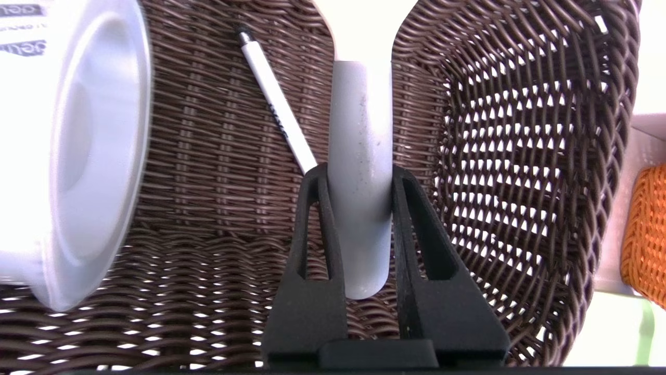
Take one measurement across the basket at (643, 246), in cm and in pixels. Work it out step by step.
True span: about 12.4 cm
Edge pixels: (643, 170), (643, 295)
Apparent span = 295 - 170 = 125 px
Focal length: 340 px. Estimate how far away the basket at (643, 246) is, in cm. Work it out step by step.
Depth = focal length * true span / apparent span = 340 * 12.4 / 125 = 33.7 cm
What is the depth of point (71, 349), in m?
0.103
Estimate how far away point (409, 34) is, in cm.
20.5
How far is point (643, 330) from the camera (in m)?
0.353
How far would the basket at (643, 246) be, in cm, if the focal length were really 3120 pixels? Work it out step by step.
Depth = focal length * true span / apparent span = 3120 * 12.4 / 125 = 309.5 cm
